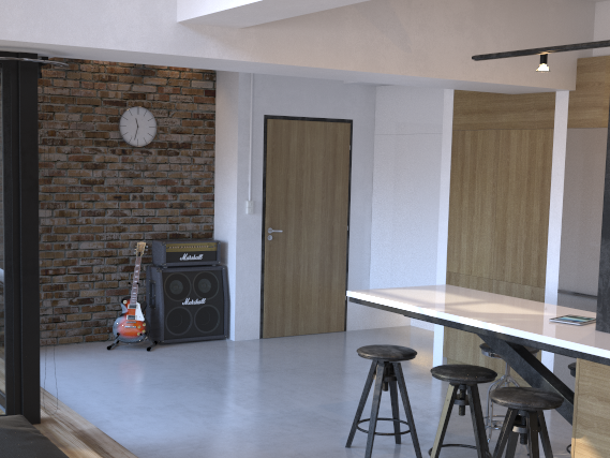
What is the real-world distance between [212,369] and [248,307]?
1363mm

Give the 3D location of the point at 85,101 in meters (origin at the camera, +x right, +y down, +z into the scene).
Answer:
(-1.95, -1.13, 8.52)

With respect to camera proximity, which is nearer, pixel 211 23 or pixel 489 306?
pixel 211 23

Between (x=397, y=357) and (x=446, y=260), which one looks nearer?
(x=397, y=357)

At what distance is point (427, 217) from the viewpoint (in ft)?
29.3

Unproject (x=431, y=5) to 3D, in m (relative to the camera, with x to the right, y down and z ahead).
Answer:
(0.79, -1.38, 5.95)

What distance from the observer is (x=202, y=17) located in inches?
192

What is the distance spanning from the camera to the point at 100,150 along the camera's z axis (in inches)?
339

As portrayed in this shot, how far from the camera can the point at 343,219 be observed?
9500 millimetres

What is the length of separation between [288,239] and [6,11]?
4876 mm

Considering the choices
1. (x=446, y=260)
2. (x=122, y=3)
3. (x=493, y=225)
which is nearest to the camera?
(x=122, y=3)

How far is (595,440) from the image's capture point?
4.30m

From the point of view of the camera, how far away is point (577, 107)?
666cm

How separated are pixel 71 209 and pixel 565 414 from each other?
5112 millimetres

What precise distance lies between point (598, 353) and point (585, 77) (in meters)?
2.89

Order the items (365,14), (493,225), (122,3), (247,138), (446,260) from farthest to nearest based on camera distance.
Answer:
(247,138)
(446,260)
(493,225)
(365,14)
(122,3)

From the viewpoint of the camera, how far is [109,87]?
863 centimetres

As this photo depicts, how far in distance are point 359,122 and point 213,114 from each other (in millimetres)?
1459

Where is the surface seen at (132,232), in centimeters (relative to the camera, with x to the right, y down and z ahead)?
(-160, 3, 884)

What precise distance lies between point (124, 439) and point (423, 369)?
3.01 metres

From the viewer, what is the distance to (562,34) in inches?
258

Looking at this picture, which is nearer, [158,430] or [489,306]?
[489,306]

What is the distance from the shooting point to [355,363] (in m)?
8.11
